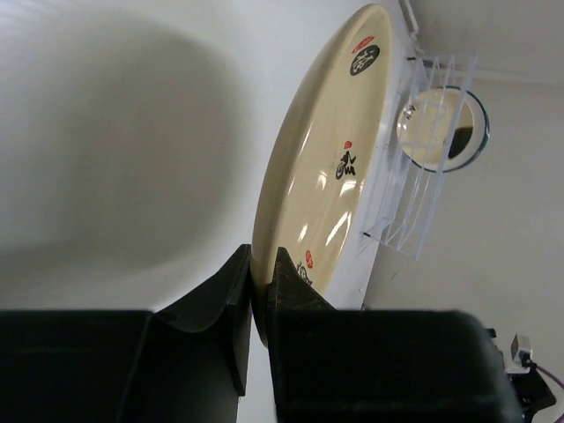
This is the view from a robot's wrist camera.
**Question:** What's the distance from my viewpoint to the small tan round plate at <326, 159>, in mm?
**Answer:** 186 millimeters.

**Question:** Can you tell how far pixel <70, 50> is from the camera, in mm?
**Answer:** 127 millimeters.

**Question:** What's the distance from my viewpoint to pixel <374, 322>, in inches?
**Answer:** 1.3 inches.

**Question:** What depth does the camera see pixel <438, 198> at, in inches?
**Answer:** 39.6 inches.

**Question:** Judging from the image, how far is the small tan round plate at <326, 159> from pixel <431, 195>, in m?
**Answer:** 0.928 meters.

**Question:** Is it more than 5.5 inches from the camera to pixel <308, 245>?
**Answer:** Yes.

